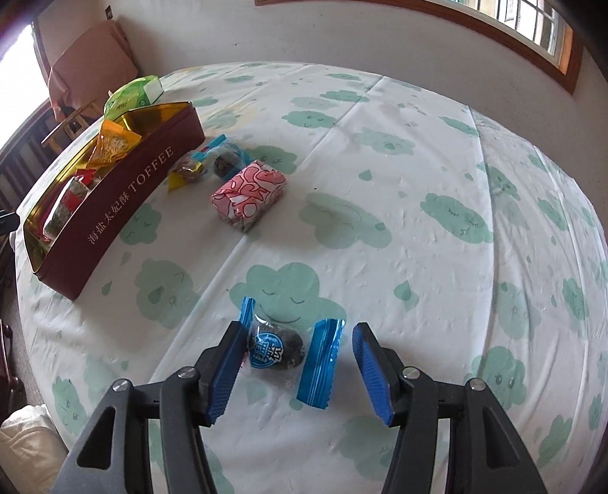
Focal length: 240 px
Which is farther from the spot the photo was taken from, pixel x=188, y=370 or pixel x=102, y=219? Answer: pixel x=102, y=219
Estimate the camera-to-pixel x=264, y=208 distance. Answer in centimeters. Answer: 16.5 cm
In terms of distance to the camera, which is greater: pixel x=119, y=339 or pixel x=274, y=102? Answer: pixel x=274, y=102
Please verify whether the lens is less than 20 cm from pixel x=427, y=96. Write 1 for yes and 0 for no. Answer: 0
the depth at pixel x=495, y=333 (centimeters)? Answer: 11.7 cm
